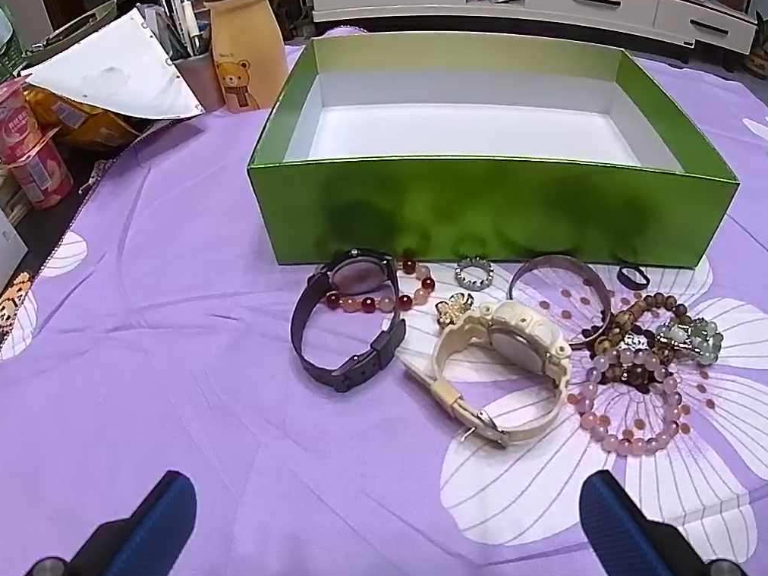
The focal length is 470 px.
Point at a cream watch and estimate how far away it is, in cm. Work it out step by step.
Pixel: (514, 329)
Endpoints: (459, 421), (530, 307)
Size in the image = √((530 - 459)² + (421 - 307)²) = 134 px
Actual size ≈ 5.8 cm
Depth = focal length × actual size / size in the image = 470 × 5.8 / 134 = 20.3 cm
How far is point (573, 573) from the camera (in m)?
0.168
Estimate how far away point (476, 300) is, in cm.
25.3
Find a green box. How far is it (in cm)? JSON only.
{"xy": [636, 186], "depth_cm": 21.1}
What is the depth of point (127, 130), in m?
0.374
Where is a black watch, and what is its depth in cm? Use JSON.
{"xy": [354, 271], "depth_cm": 24.5}
